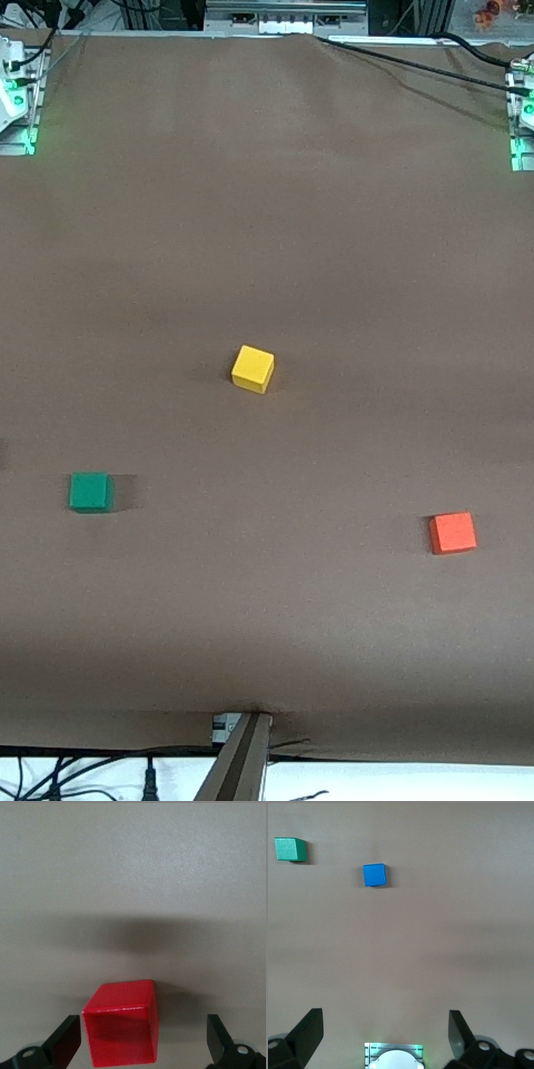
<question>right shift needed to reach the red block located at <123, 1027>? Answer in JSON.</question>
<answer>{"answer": false}</answer>
